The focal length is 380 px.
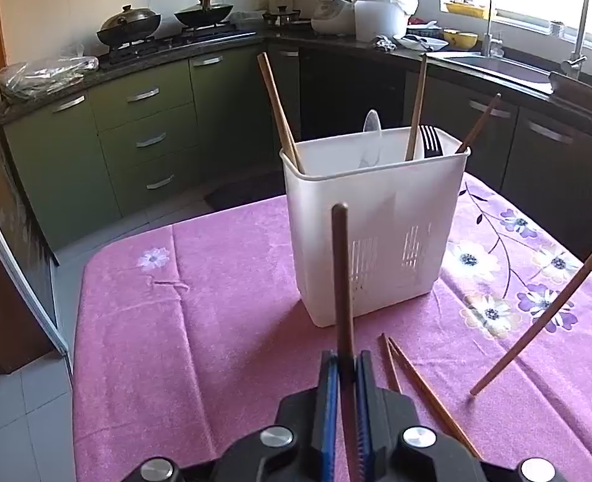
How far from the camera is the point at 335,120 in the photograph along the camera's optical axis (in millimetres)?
1508

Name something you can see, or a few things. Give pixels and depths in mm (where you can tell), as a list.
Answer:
- table (200, 335): 351 mm
- dark brown chopstick (343, 285)
- white utensil holder (373, 229): 291 mm

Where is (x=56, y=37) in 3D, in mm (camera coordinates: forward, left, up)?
(1491, 1285, 1074)

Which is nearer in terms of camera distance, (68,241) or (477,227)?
(477,227)

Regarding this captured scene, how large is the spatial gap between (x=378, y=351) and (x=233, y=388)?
13.2 centimetres

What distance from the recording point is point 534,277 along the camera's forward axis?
1.241 feet

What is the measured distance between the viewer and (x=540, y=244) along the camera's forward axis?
423 millimetres

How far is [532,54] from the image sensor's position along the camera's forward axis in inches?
45.49

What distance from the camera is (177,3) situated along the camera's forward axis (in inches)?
70.56

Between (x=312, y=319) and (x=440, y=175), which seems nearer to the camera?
(x=440, y=175)

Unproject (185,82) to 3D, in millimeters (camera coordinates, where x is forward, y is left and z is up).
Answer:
(1597, 519, 726)

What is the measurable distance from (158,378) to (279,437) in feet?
0.907

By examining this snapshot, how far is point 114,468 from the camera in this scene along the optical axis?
242mm

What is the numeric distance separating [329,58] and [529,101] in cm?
83.3

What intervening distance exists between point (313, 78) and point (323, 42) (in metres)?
0.175

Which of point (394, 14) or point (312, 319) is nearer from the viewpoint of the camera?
point (312, 319)

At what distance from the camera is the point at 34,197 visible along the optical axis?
142.7 centimetres

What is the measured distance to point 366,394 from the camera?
94 mm
